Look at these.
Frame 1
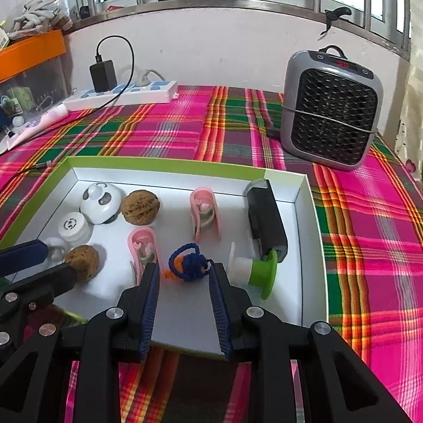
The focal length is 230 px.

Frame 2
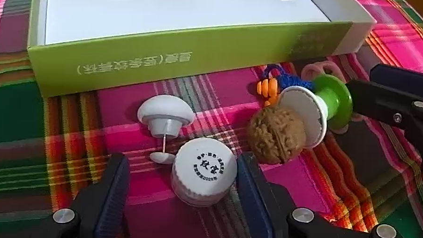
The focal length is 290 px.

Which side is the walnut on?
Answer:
Right
